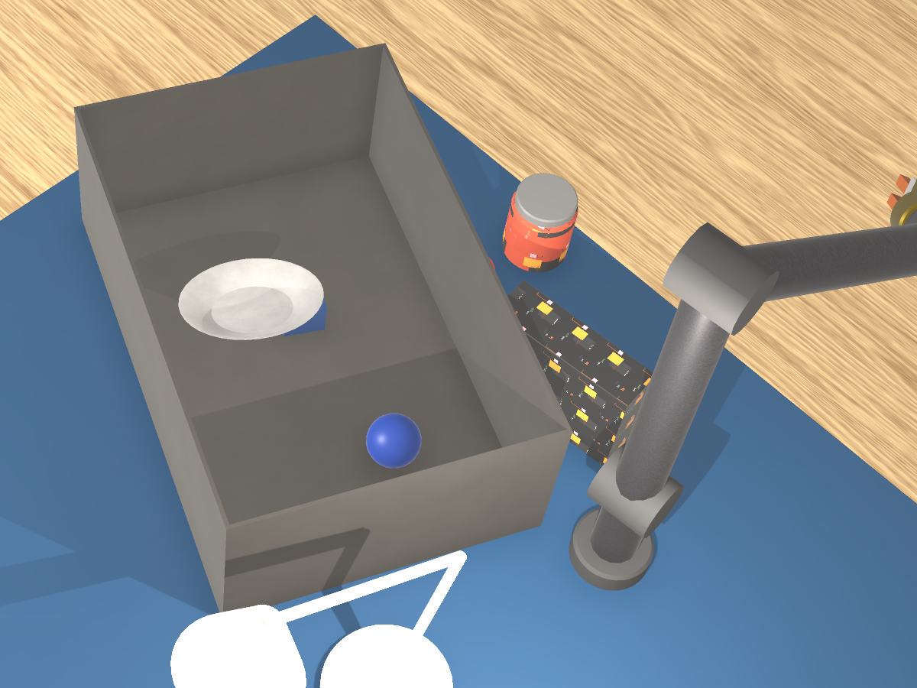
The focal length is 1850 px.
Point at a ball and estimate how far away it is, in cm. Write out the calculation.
Location: (393, 440)
Edge pixels: (381, 416), (406, 465)
Size in the image = √((406 − 381)² + (465 − 416)²) = 55 px
Actual size ≈ 6.6 cm
Depth = focal length × actual size / size in the image = 1850 × 6.6 / 55 = 222.0 cm
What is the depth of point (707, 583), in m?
2.218
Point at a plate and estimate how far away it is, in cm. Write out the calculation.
Location: (251, 299)
Edge pixels: (179, 299), (322, 299)
Size in the image = 322 − 179 = 143 px
Actual size ≈ 17.7 cm
Depth = focal length × actual size / size in the image = 1850 × 17.7 / 143 = 229.0 cm
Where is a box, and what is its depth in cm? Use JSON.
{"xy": [583, 373], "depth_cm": 219.1}
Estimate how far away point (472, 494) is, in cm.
208.8
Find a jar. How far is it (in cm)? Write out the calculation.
Location: (540, 222)
Edge pixels: (528, 271), (552, 174)
Size in the image = √((552 − 528)² + (271 − 174)²) = 100 px
Actual size ≈ 13.2 cm
Depth = focal length × actual size / size in the image = 1850 × 13.2 / 100 = 244.2 cm
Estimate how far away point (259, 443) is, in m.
2.246
